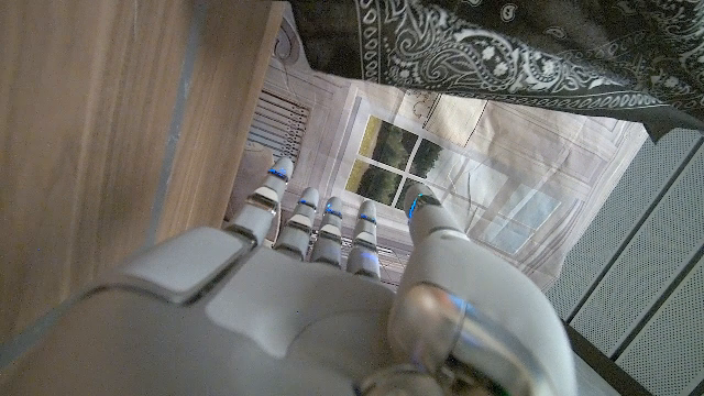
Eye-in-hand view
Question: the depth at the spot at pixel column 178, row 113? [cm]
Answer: 22.6

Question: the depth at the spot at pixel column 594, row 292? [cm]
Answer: 112.0

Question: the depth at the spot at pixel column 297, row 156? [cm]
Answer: 52.5

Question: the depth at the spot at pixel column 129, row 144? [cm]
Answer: 17.9

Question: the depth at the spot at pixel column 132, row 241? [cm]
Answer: 22.4

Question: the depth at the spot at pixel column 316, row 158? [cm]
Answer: 53.3

